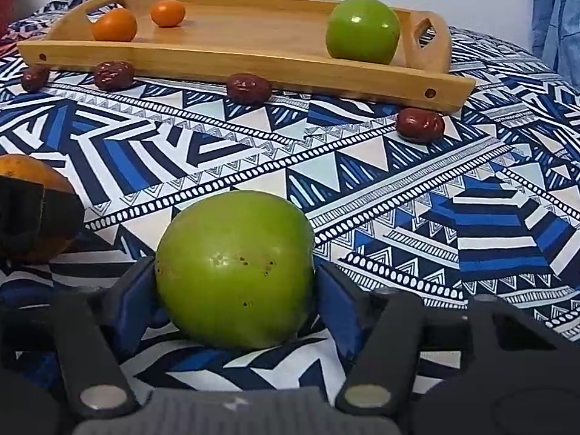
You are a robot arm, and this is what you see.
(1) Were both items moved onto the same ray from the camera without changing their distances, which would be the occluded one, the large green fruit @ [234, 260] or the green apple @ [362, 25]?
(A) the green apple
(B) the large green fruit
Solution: (A) the green apple
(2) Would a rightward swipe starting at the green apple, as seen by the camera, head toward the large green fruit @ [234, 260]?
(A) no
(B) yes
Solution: (A) no
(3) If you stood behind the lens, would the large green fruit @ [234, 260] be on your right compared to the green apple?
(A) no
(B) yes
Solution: (A) no
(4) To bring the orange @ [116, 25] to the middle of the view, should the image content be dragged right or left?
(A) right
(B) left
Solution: (A) right
